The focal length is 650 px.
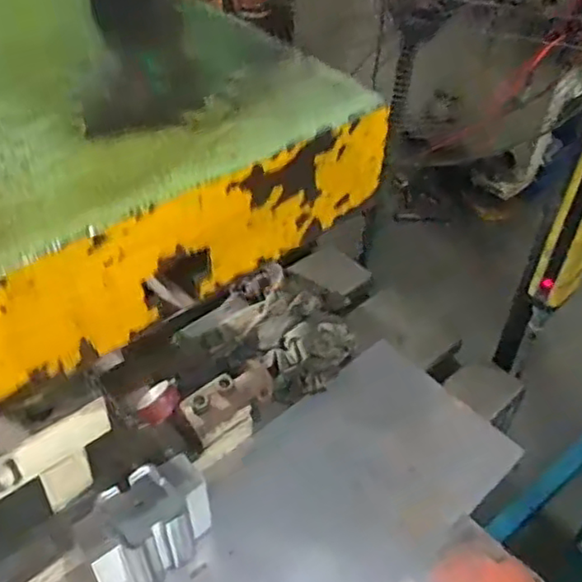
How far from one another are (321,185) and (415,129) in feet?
5.883

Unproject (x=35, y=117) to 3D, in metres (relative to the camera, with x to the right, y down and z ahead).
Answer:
(-0.125, -0.085, 0.316)

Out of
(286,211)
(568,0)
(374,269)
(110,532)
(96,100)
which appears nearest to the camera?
(96,100)

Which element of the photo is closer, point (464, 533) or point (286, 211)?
point (286, 211)

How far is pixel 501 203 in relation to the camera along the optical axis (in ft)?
7.547

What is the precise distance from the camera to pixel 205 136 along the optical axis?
1.110 feet

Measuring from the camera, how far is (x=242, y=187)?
13.07 inches

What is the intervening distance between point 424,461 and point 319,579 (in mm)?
153

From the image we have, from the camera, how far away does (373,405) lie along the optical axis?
71.2 cm

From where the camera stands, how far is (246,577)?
23.05 inches

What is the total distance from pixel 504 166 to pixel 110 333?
2422 millimetres

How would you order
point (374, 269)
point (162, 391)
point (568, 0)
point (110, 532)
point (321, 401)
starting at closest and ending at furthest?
point (110, 532) → point (162, 391) → point (321, 401) → point (568, 0) → point (374, 269)

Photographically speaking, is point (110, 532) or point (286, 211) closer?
point (286, 211)

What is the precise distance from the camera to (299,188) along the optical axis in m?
0.369

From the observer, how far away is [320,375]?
71.5 cm

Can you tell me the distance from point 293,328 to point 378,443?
148 millimetres

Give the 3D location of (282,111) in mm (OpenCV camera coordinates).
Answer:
(-5, -102, 359)

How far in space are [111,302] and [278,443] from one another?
39.6cm

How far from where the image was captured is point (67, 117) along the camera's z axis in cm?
32.5

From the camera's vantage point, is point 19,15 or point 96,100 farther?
point 96,100

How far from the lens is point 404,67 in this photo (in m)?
1.269

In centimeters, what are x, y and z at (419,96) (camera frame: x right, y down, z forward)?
(43.7, -66.5, 214.6)

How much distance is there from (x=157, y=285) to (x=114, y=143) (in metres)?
0.075
